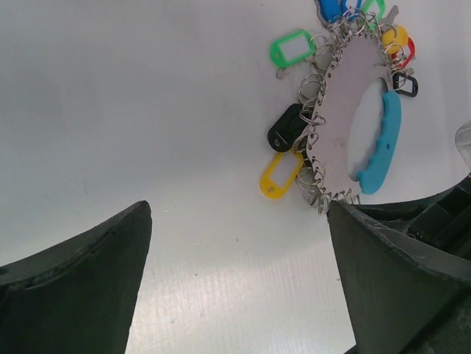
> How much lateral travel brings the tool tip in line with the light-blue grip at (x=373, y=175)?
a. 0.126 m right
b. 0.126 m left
a.
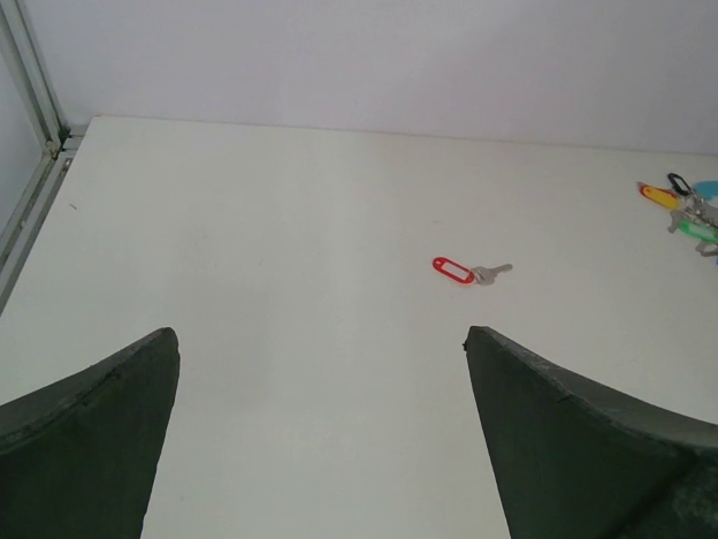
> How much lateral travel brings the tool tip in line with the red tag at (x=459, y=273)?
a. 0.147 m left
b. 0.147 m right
b.
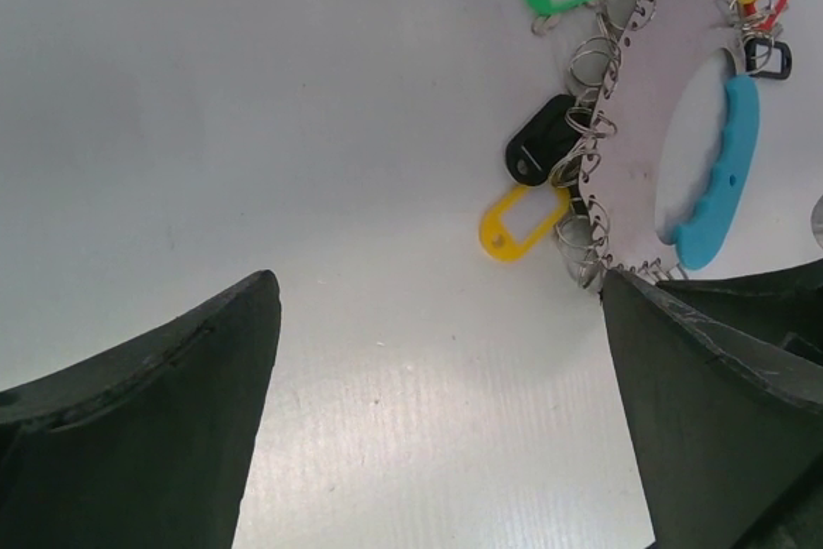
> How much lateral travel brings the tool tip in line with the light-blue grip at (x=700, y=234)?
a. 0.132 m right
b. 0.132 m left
a.
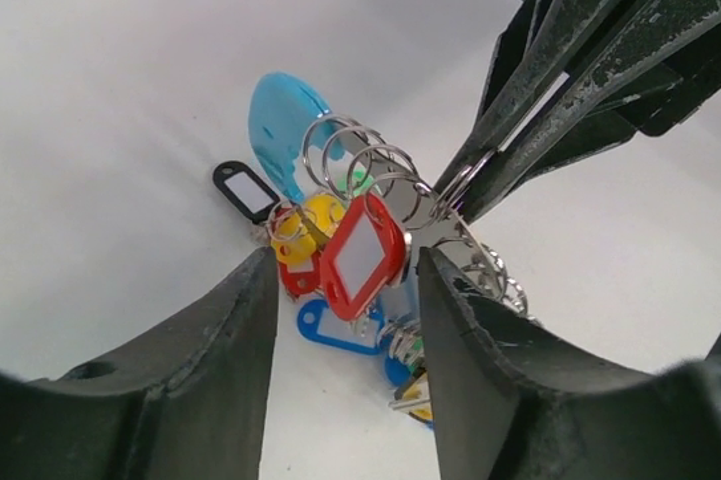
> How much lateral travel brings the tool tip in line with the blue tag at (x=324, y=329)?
0.013 m left.
